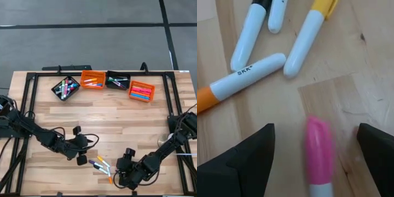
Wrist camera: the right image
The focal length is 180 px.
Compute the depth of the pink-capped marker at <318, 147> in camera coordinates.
100 millimeters
